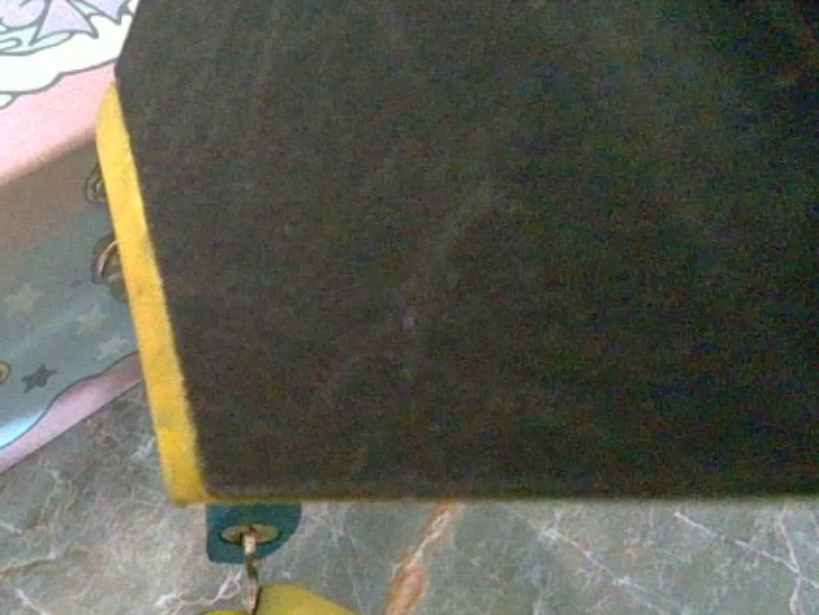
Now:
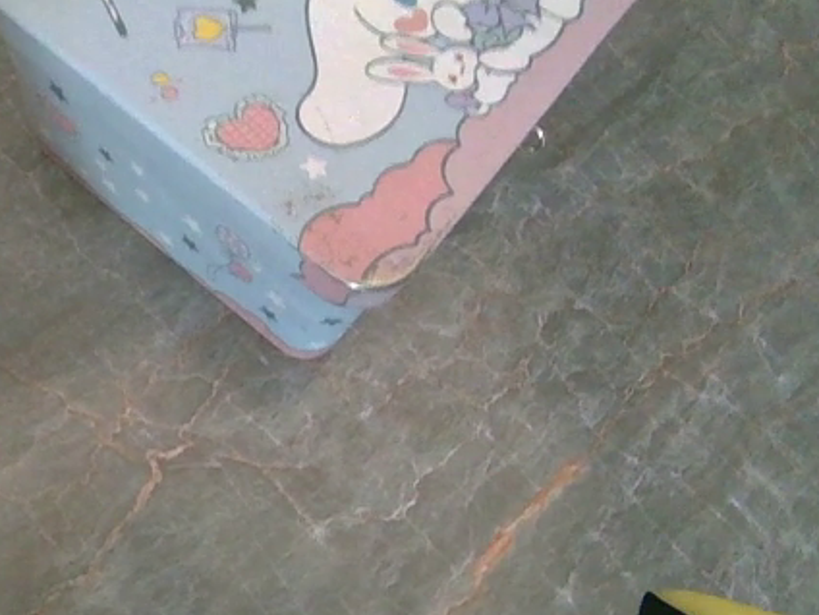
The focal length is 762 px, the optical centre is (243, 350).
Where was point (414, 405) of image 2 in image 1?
hidden
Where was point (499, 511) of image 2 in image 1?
[390, 539]
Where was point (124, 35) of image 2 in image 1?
out of view
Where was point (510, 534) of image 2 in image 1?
[419, 570]
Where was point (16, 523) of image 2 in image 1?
out of view
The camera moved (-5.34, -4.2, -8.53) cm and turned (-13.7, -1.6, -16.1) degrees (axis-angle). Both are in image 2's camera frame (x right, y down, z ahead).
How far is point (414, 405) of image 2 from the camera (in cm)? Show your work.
Same point in image 1: hidden, so can't triangulate
Estimated depth: about 24.2 cm
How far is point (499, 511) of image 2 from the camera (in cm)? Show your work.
Same point in image 1: (390, 539)
Lens distortion: small
Without the rotation = (390, 539) rotated by (13.7, 1.6, 16.1) degrees = (375, 391)
Parallax in x = 375 - 499 = -124 px
Pixels from centre = 375 - 243 = 132 px
Depth = (focal length * move right - pixels from centre * move ahead) / parallax = (762 * (-5.34) - 132 * (-8.53)) / (-124) = (-4069.08 - (-1125.96)) / (-124) = -2943.12 / (-124) = 23.7 cm
